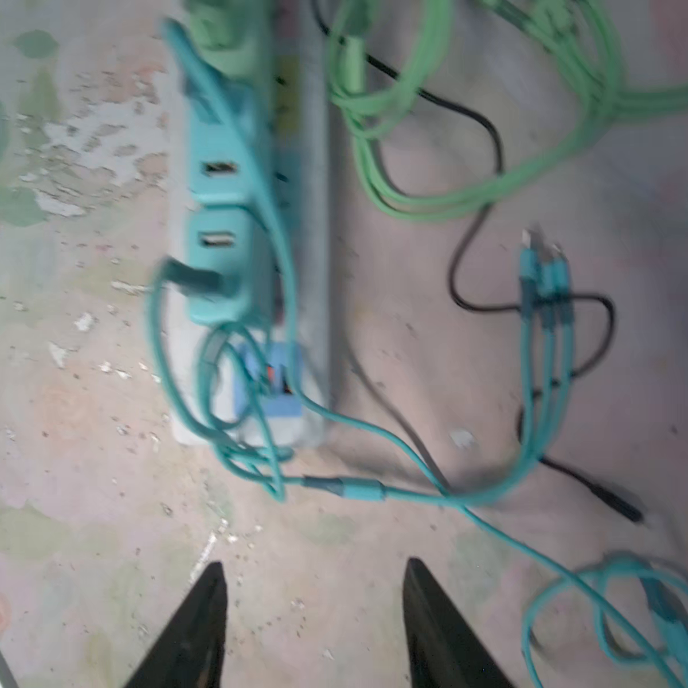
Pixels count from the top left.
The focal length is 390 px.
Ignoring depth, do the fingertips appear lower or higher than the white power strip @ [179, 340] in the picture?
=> The fingertips are lower in the picture.
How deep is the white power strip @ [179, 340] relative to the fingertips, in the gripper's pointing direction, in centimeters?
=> The white power strip @ [179, 340] is 14.2 cm ahead.
